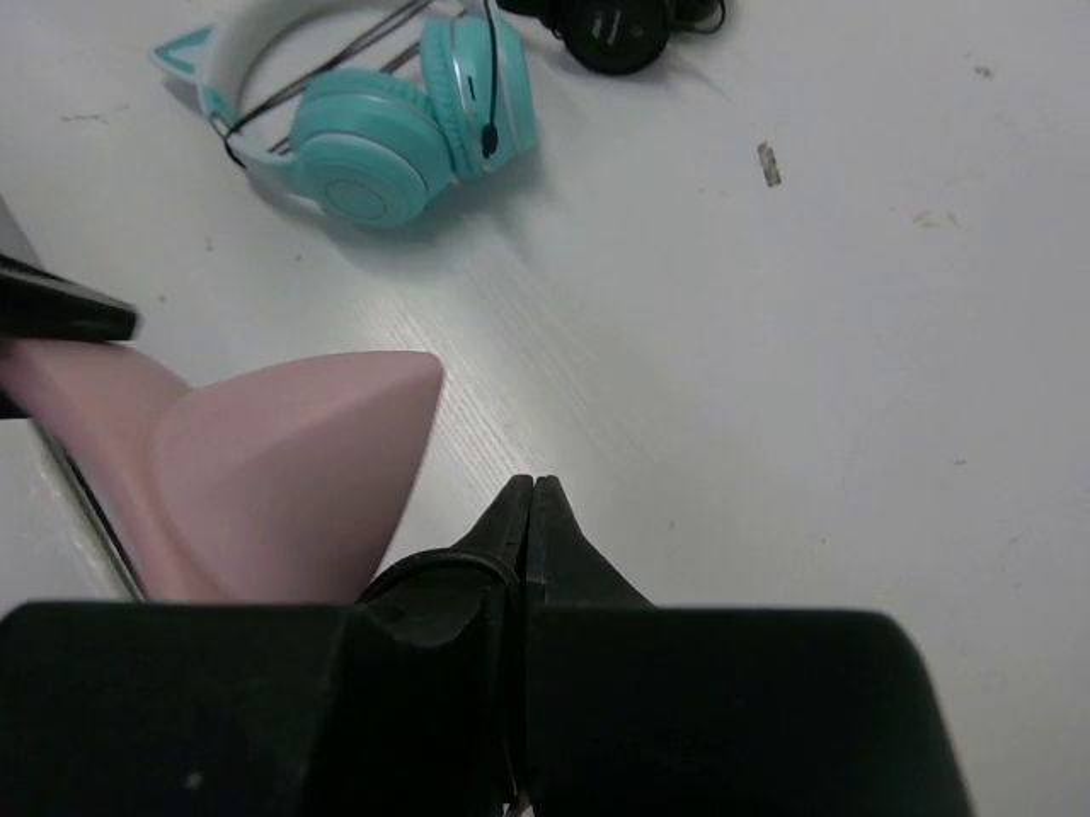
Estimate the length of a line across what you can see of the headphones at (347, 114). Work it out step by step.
Actual size ≈ 18.9 cm
Endpoints: (203, 114), (533, 114)
Size in the image = 533 - 203 = 330 px
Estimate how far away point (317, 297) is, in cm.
37.8
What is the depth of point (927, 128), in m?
0.42
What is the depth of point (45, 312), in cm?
11.6
